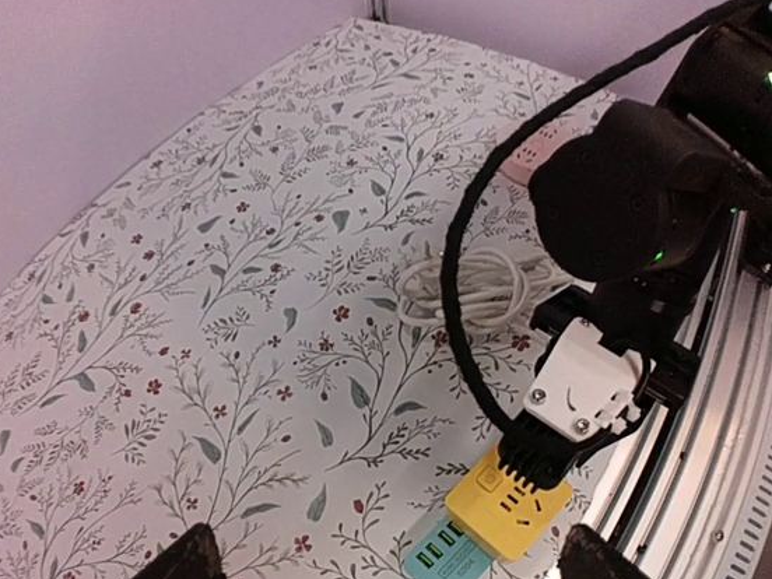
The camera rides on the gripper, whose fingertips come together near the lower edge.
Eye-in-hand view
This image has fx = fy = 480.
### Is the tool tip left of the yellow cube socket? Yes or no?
Yes

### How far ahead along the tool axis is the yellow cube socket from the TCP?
To be level with the yellow cube socket, the gripper must still advance 122 millimetres.

